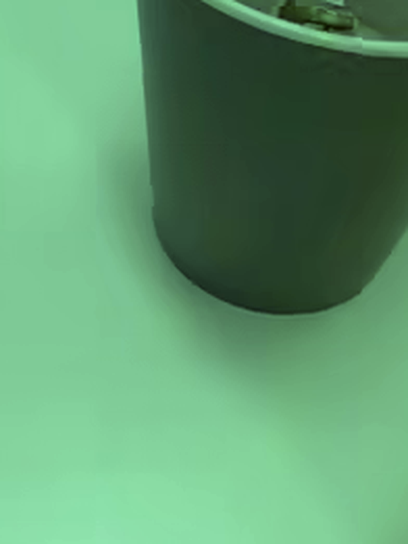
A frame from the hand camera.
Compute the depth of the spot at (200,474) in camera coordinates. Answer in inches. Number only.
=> 17.2
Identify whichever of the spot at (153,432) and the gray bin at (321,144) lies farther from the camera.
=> spot at (153,432)
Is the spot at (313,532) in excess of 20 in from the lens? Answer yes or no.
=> no
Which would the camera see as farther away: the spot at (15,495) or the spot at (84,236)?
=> spot at (84,236)
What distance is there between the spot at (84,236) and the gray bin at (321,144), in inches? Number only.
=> 8.3
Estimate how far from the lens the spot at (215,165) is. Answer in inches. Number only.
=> 15.4
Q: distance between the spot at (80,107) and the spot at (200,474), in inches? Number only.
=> 10.9
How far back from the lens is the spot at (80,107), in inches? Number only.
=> 22.7
